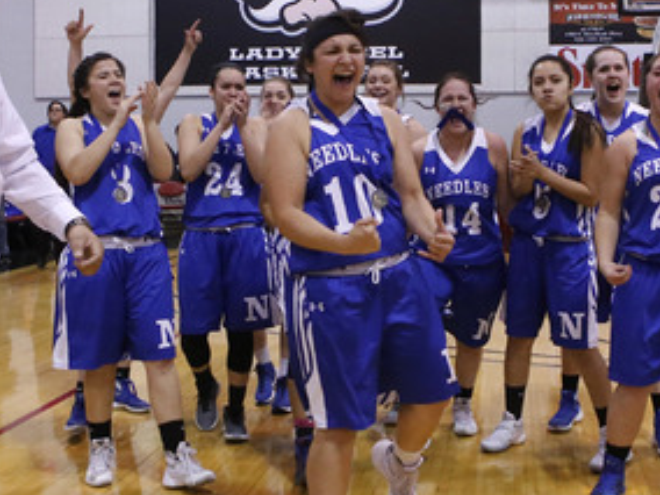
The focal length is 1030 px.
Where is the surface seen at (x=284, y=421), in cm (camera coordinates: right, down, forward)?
(-26, 102, 611)

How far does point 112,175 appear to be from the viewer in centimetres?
490

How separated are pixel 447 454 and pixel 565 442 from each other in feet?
2.21

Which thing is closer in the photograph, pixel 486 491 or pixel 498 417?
pixel 486 491

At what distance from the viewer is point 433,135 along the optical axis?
542cm

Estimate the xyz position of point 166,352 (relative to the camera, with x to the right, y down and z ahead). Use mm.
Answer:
(-729, 473, 4749)

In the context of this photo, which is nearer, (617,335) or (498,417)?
(617,335)

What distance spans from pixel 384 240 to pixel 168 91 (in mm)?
2122

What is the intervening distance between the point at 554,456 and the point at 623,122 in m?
1.82

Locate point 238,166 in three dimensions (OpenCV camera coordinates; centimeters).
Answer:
(-48, -43, 560)

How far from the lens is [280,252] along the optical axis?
5280 mm

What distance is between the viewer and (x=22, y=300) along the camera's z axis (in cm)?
1132

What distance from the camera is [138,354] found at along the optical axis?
4738 millimetres

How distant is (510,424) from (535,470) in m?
0.46

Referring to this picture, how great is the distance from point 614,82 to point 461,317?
4.83ft

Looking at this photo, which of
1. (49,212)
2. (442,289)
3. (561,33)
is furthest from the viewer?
(561,33)

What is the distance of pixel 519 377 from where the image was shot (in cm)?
539

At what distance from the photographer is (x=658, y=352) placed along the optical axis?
4154 mm

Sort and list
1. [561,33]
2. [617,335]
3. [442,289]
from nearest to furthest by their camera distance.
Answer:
[617,335], [442,289], [561,33]

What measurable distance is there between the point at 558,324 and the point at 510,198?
700 mm

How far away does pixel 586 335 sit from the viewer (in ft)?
16.4

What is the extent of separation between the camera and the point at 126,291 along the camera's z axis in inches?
189

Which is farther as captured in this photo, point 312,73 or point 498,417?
point 498,417
